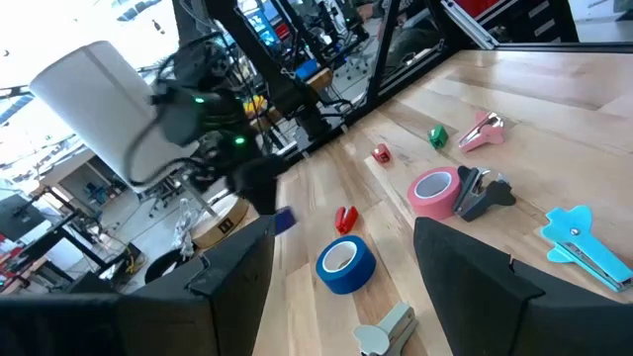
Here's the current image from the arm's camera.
### In which direction and by how much should the end effector translate sideways to align with the pink staple remover at (487, 132)? Use a full sentence.
To line the gripper up with the pink staple remover at (487, 132), it needs to move 18.8 cm to the right.

### how much further forward from the gripper tips to the pink staple remover at (487, 132)
Use a full sentence.
The approach-axis offset between the TCP and the pink staple remover at (487, 132) is 27.9 cm.

